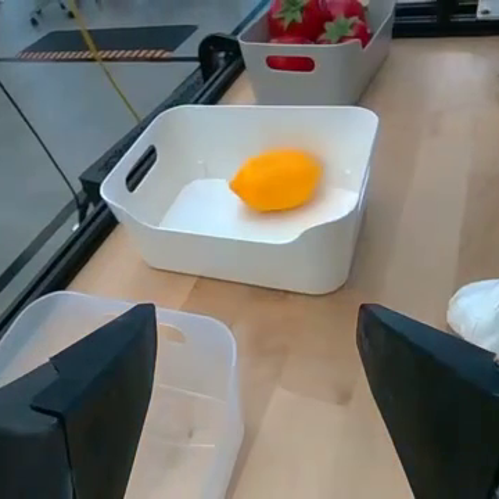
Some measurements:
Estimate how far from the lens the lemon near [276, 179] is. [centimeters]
Maybe 37.7 centimeters.
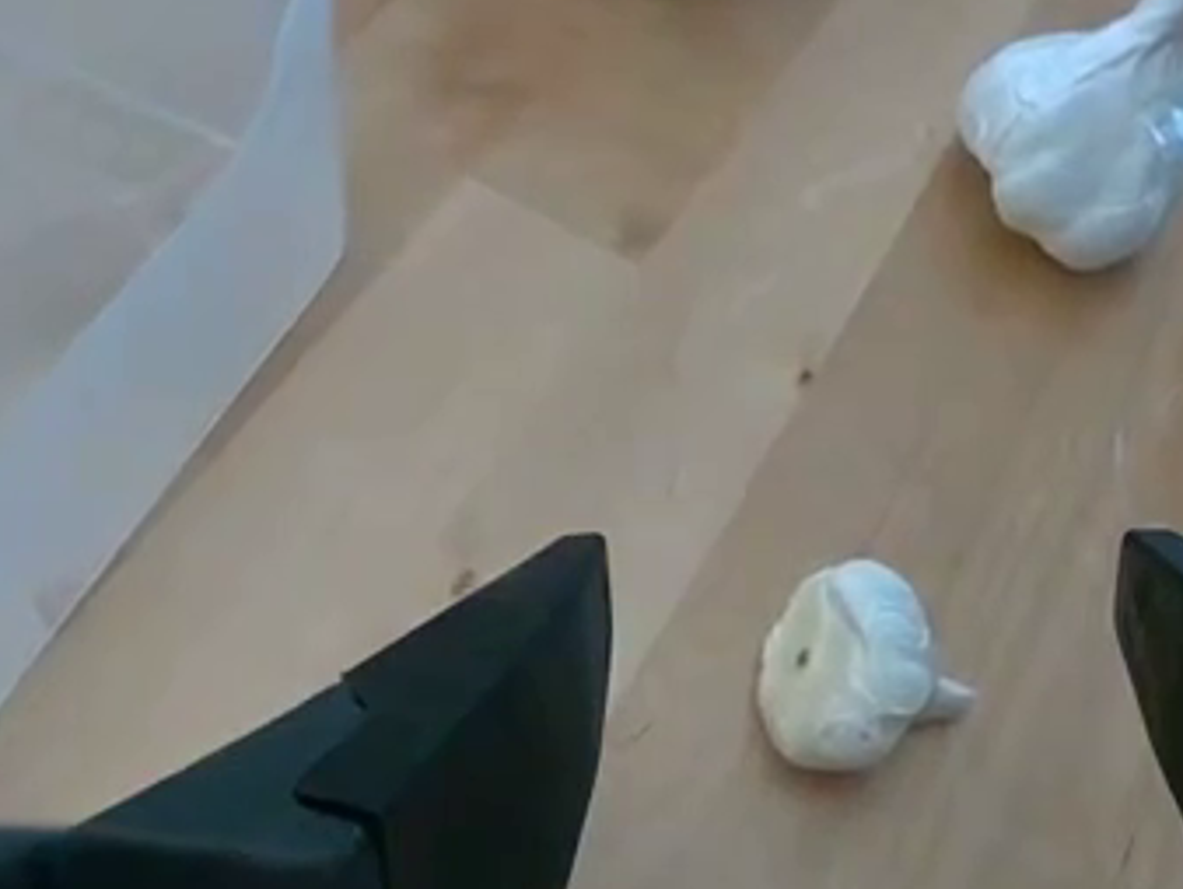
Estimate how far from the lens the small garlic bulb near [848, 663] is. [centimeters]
Maybe 19.3 centimeters.
